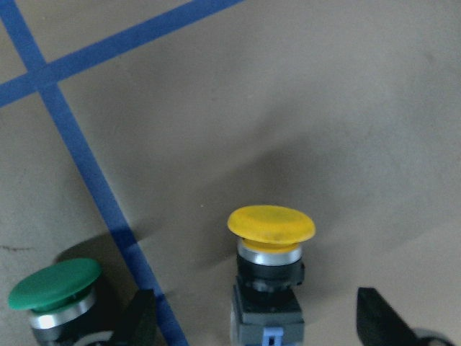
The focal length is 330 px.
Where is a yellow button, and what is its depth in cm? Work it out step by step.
Pixel: (282, 226)
Edges: (227, 223), (314, 229)
Apparent size = sqrt((314 - 227)**2 + (229 - 223)**2) = 87 px
Actual size ~ 3.9 cm
Depth = focal length * actual size / apparent size = 330 * 3.9 / 87 = 14.8 cm
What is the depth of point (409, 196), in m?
0.185
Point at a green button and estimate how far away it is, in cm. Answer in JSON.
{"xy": [58, 285], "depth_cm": 14.5}
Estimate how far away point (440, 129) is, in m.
0.185
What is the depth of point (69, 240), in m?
0.171
